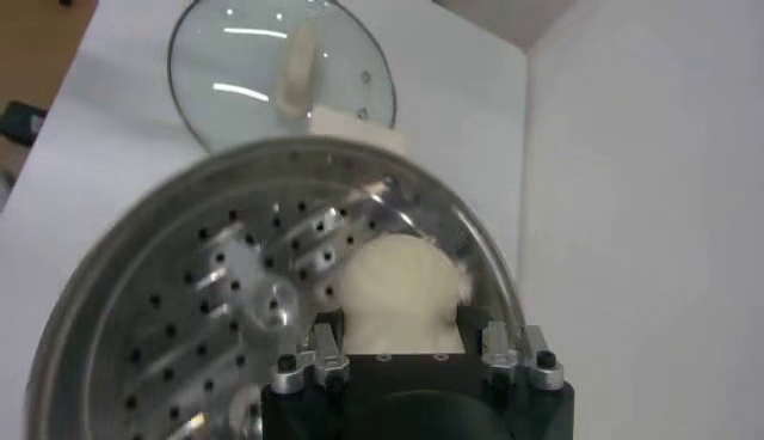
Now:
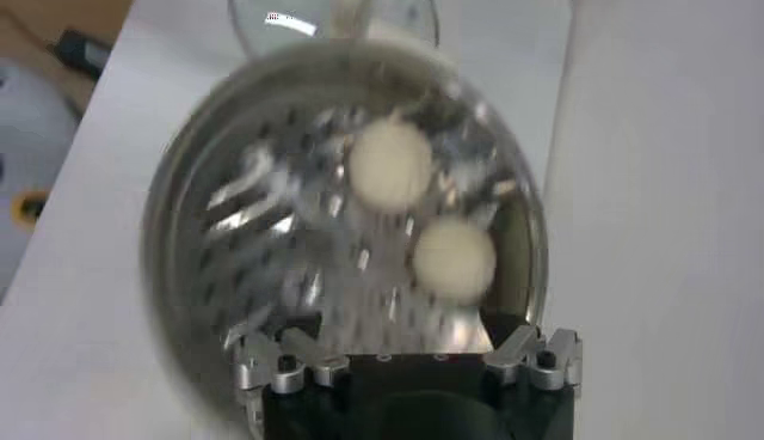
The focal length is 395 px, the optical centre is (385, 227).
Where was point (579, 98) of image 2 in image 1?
[544, 145]
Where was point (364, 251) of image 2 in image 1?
hidden
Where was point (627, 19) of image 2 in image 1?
[580, 67]
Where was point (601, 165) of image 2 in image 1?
[574, 214]
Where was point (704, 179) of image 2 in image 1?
[682, 230]
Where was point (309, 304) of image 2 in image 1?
hidden
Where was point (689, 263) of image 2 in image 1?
[680, 320]
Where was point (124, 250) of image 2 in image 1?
hidden
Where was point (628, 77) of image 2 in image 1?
[590, 123]
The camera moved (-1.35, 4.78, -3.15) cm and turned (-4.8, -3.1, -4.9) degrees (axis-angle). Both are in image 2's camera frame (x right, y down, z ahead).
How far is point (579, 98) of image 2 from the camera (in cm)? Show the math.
Match in image 1: (544, 145)
Lens distortion: small
Without the rotation = (544, 145) rotated by (4.8, 3.1, 4.9) degrees = (581, 123)
Parallax in y = 123 - 98 = 25 px
Pixels from centre = 123 - 227 = -104 px
Depth = (focal length * move down - pixels from centre * move ahead) / parallax = (395 * 4.78 - (-104) * (-3.15)) / 25 = (1888.1 - 327.6) / 25 = 1560.5 / 25 = 62.4 cm
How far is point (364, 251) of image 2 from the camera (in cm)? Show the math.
Match in image 1: hidden, so can't triangulate
Depth ~ 34.8 cm
